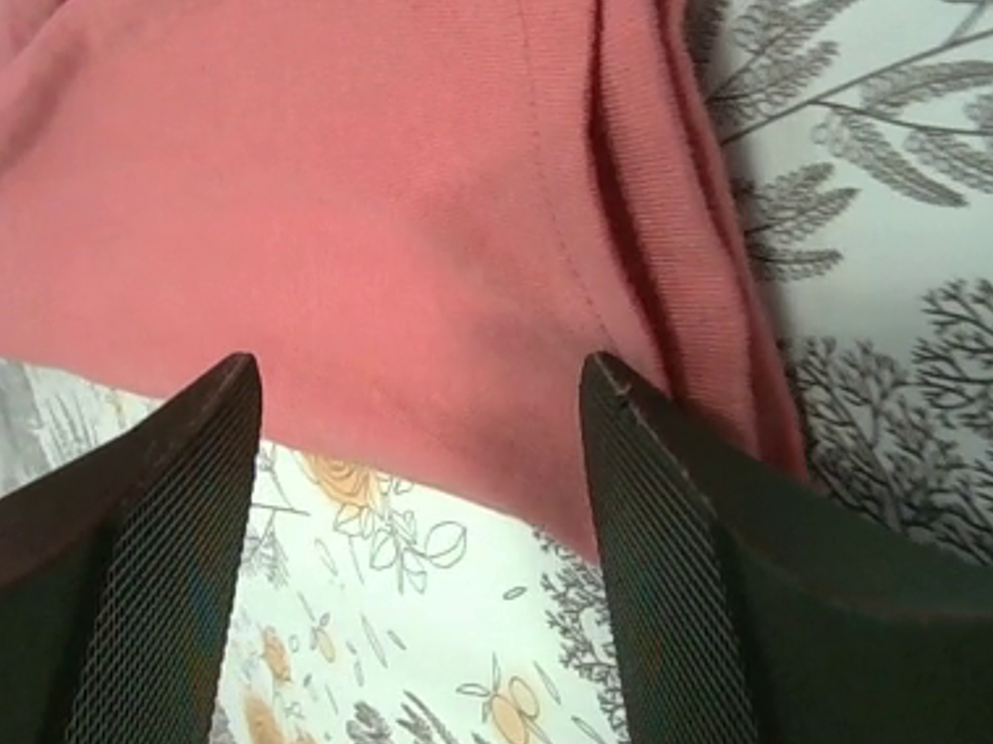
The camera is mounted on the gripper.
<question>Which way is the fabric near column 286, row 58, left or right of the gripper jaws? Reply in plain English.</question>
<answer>Looks like left.</answer>
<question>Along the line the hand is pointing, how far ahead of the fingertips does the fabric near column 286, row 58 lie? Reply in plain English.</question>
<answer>Roughly 3.0 inches ahead of the tips.</answer>
